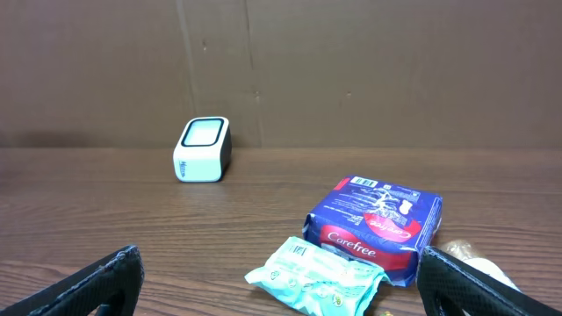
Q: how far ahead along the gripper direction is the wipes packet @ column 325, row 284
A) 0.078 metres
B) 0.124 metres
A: B)
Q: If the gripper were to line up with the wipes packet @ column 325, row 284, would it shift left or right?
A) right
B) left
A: A)
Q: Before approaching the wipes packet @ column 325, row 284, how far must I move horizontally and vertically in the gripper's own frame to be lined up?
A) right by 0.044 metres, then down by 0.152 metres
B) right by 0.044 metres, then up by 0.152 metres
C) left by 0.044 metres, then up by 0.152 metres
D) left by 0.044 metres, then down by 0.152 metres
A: A)
